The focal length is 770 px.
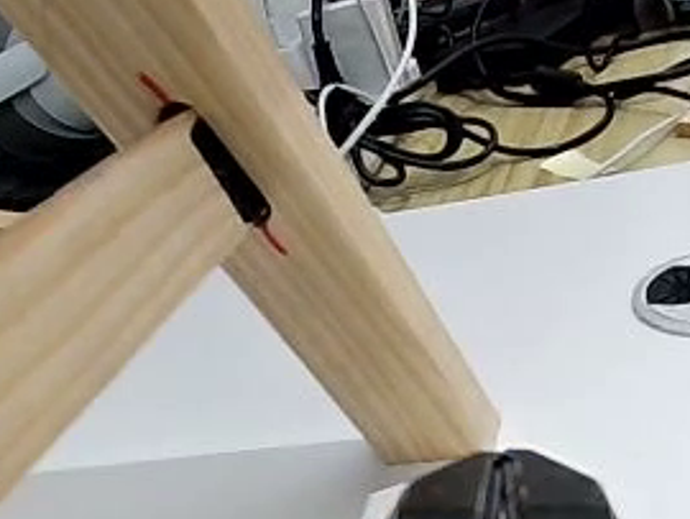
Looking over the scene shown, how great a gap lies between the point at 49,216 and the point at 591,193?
0.925 ft

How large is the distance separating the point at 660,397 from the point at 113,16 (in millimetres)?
166

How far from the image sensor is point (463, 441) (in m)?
0.216

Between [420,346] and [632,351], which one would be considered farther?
[632,351]

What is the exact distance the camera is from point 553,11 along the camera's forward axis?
0.678 meters

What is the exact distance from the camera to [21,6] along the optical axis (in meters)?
0.172

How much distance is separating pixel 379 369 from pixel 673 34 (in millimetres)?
495

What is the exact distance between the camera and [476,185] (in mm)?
454

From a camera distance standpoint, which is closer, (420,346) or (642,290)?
(420,346)

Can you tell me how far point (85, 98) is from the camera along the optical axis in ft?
0.588

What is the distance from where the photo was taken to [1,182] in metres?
0.683

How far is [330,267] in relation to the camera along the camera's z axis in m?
0.190

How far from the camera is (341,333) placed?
203 millimetres

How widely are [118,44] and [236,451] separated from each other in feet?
0.480

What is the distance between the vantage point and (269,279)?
7.79 inches

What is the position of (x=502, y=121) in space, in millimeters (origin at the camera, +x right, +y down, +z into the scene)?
(106, -92, 539)

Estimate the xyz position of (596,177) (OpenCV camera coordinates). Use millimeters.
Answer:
(129, -44, 400)

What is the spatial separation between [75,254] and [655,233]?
241 mm

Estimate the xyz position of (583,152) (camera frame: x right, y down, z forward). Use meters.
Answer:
(0.136, -0.062, 0.447)

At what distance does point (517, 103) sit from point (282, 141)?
1.381ft
